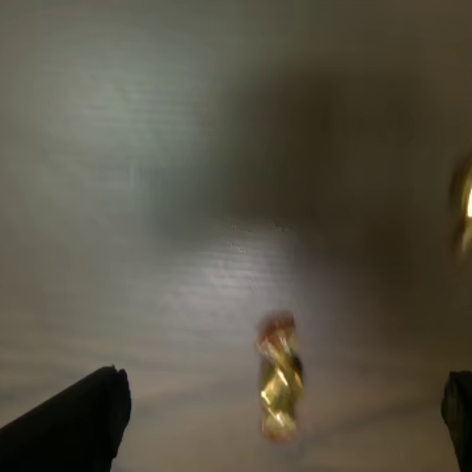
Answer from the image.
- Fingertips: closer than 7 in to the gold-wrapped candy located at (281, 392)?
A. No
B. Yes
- B. Yes
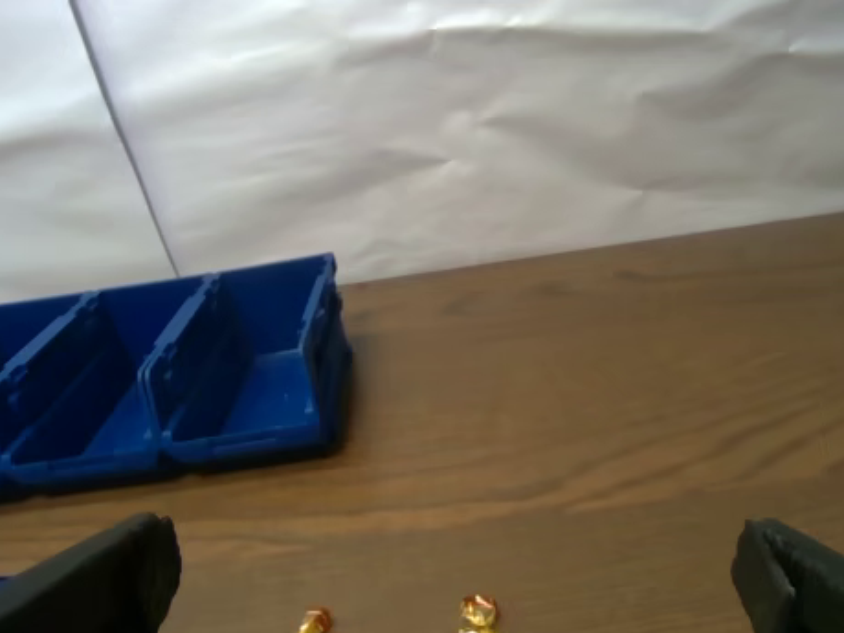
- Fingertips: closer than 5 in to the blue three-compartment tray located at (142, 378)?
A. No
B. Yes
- A. No
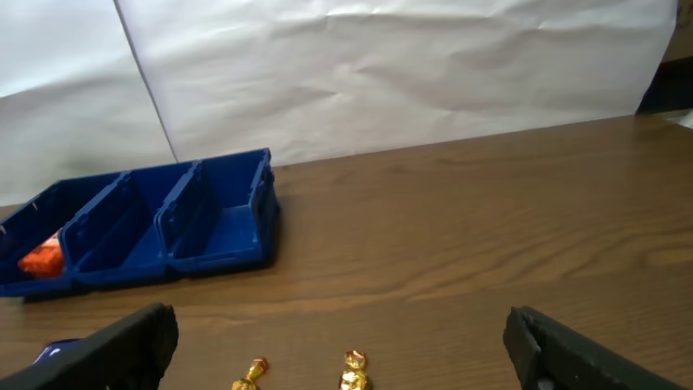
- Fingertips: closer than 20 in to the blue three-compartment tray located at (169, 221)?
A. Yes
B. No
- A. Yes
